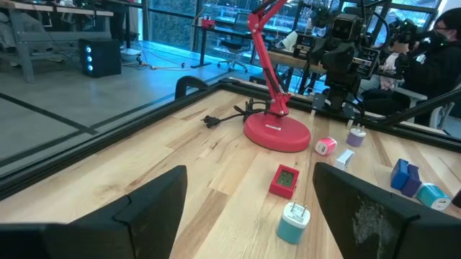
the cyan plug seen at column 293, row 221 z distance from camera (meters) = 0.262
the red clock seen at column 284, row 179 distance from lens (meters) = 0.368
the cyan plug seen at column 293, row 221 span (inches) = 1.8
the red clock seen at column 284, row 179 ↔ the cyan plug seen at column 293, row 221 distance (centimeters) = 11.0
